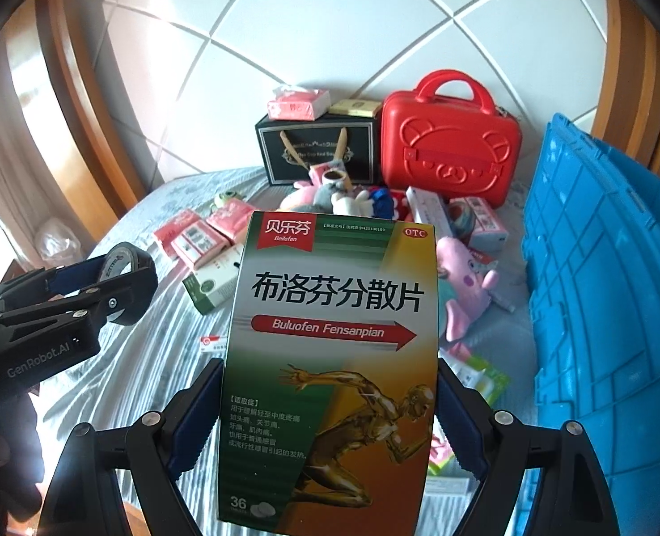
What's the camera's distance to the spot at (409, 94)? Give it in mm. Looks like 470 mm.
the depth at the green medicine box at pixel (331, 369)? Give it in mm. Around 98 mm.
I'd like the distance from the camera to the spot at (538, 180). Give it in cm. It's about 33.1 cm away.
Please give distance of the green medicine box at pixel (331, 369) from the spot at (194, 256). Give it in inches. The distance is about 18.5 in.
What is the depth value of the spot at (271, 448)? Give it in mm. Roughly 86 mm.
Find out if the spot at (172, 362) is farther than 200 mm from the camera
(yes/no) Yes
